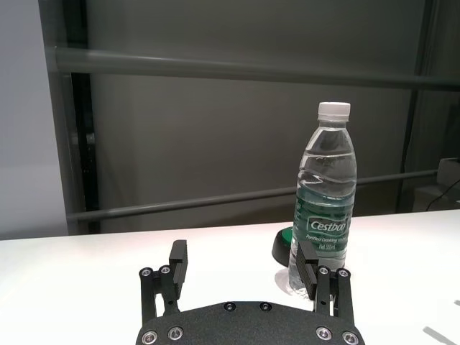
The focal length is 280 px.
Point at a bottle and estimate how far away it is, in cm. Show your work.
Pixel: (326, 179)
Opposite edges: (319, 257), (334, 102)
Span in pixels = √((334 - 319)² + (257 - 102)²) = 156 px
True span ≈ 16.7 cm
Depth = focal length × true span / span in pixels = 280 × 16.7 / 156 = 30.0 cm
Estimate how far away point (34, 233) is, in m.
0.481
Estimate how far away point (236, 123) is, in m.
0.964
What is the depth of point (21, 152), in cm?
44.4
